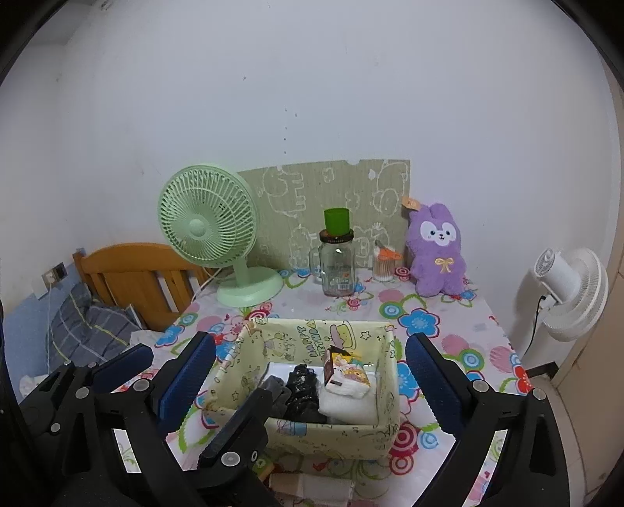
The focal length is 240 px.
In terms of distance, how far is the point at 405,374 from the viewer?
12.43 inches

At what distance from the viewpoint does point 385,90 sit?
1.399ft

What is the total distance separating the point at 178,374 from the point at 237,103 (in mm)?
626

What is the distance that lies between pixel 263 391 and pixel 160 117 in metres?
0.78

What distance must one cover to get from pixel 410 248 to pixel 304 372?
1.221 ft

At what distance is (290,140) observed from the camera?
52.1 cm

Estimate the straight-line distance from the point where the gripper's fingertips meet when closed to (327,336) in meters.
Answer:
0.19

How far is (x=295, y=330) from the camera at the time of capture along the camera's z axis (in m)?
0.32

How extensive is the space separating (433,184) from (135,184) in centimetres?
90.3

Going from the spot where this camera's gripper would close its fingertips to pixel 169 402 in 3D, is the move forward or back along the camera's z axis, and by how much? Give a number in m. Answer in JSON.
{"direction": "back", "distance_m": 0.066}

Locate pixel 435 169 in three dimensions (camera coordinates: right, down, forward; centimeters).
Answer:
(30.5, -23.9, 49.3)

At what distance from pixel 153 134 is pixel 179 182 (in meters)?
0.39

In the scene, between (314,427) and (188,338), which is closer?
(314,427)

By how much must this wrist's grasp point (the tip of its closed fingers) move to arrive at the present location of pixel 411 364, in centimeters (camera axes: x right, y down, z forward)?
(4.9, 1.1, -2.6)

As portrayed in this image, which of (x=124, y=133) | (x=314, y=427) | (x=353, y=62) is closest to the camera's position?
(x=314, y=427)

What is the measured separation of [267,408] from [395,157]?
1.845 ft

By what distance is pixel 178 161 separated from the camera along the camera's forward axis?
0.57m

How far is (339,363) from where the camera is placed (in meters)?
0.27

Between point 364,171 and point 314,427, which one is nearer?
point 314,427

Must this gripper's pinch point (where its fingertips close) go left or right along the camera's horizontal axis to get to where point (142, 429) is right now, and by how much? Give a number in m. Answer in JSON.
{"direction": "left", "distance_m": 0.050}

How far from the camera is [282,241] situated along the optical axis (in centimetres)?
64.5

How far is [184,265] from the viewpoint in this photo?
686 millimetres

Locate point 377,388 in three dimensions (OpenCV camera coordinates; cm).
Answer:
(8.3, 15.1, 26.3)

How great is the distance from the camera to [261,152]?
543 millimetres

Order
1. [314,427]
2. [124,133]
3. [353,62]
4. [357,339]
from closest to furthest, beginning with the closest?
[314,427], [357,339], [353,62], [124,133]

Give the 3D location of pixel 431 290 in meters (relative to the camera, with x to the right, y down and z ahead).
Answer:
(0.259, 0.050, 0.468)
